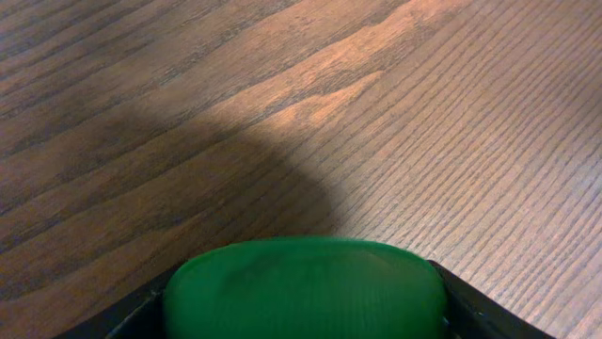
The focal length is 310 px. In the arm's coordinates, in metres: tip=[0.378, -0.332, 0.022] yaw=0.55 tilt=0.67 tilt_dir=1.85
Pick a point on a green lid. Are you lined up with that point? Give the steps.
Green lid: at (289, 287)
Going straight down, the gripper lands at: (300, 278)
Gap right in the image ≈ -0.008 m
Gap up in the image ≈ 0.002 m
Image right, in the arm's axes = (cos(yaw), sin(yaw)) = (cos(0.55), sin(0.55)) = (0.853, 0.523)
Image up, in the arm's axes = (-sin(yaw), cos(yaw)) = (-0.523, 0.853)
Move = gap right × image right + gap up × image up = -0.008 × (0.853, 0.523) + 0.002 × (-0.523, 0.853) = (-0.008, -0.002) m
Target = tip + move = (0.378, -0.332) + (-0.008, -0.002) = (0.370, -0.334) m
Distance to move = √((-0.008)² + (-0.002)²) = 0.008 m
Lined up (within 0.02 m)? 0.008 < 0.02, so yes
